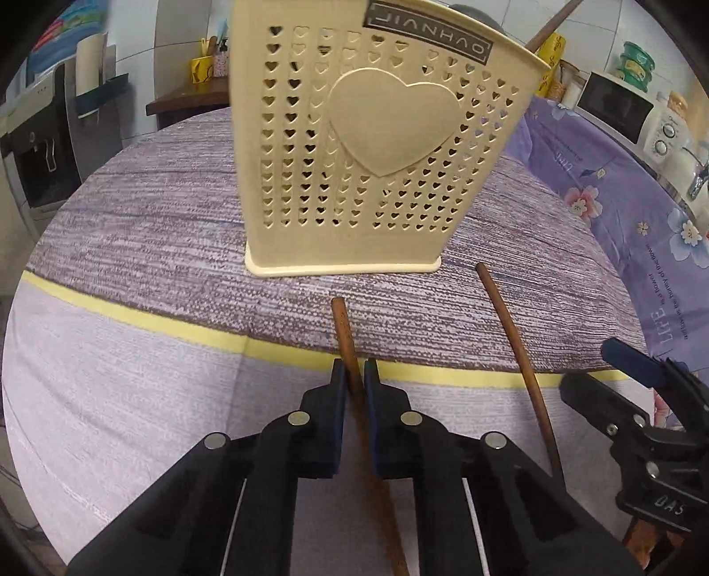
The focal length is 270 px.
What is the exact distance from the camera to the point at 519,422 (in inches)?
4.97

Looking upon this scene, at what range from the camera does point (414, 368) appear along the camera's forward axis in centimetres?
13.9

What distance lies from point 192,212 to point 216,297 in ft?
0.305

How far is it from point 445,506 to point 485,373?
0.372 feet

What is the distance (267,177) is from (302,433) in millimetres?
103

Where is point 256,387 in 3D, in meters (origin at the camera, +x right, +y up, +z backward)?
(-0.047, -0.042, -0.118)

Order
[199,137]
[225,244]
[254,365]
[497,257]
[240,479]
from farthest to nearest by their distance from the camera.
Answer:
[199,137] → [497,257] → [225,244] → [254,365] → [240,479]

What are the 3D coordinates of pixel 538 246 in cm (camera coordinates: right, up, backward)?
(20.1, 5.6, -24.7)

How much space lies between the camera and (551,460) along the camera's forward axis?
11.1 cm

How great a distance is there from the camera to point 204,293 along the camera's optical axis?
0.142 meters

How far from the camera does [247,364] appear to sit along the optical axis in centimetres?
12.3

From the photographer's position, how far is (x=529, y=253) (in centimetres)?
23.2

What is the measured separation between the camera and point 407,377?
13.5 centimetres

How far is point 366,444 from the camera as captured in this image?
0.110 m

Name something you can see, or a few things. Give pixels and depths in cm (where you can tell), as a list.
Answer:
- table (134, 213): 17.1 cm
- water dispenser (39, 145)
- cream perforated utensil holder (372, 145): 10.2 cm
- microwave (629, 110)

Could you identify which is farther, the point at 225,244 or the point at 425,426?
the point at 225,244

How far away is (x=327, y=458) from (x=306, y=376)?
6.2 cm

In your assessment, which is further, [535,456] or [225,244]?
[225,244]
